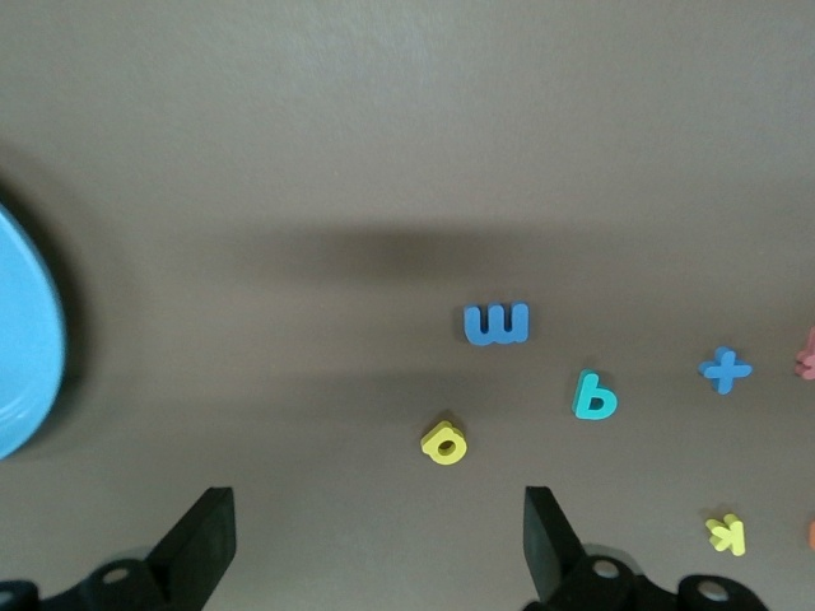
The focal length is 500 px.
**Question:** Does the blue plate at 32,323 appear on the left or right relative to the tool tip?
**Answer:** left

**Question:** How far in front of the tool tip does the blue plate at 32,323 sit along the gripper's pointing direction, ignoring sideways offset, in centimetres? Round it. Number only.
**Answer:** 11

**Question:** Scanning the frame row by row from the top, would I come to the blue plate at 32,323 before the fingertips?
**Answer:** yes

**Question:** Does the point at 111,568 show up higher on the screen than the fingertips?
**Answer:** no

